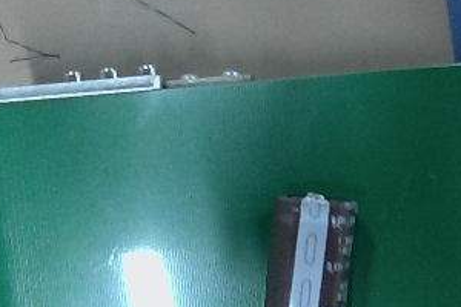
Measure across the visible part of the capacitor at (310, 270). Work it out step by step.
Real size ≈ 2.9 cm
Edge pixels: (267, 266), (347, 274)
Size in the image = √((347 − 267)² + (274 − 266)²) = 80 px
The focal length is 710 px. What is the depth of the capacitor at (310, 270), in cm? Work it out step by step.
Depth = focal length × real size ÷ size in the image = 710 × 2.9 ÷ 80 = 25.7 cm
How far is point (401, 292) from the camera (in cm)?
27.4
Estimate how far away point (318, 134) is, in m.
0.269
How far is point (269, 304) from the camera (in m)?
0.264
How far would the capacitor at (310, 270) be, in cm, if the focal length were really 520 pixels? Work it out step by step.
Depth = focal length × real size ÷ size in the image = 520 × 2.9 ÷ 80 = 18.9 cm
